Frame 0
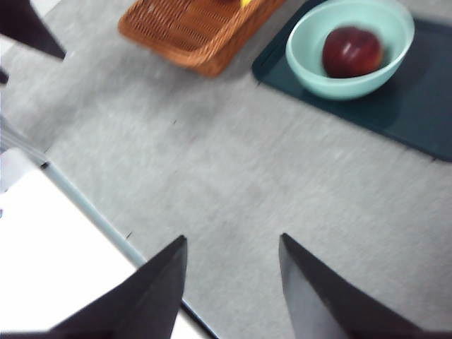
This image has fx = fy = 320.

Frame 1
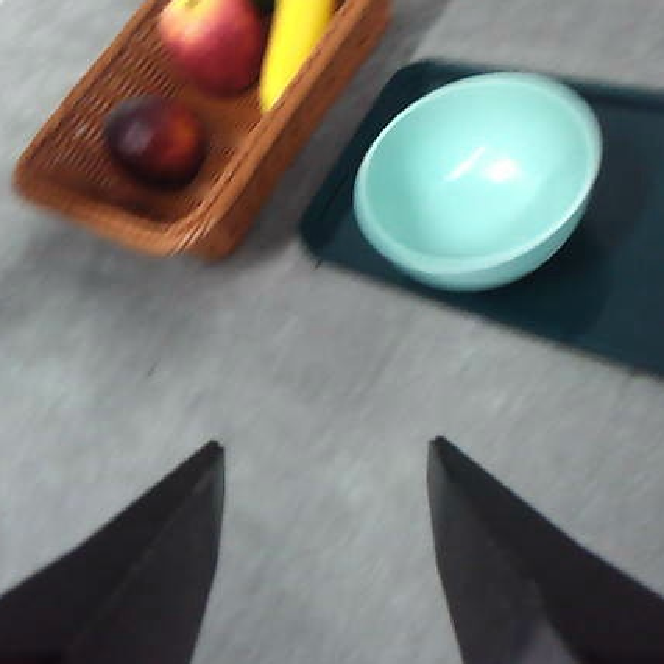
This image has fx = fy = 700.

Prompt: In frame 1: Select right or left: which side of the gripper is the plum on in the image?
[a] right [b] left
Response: b

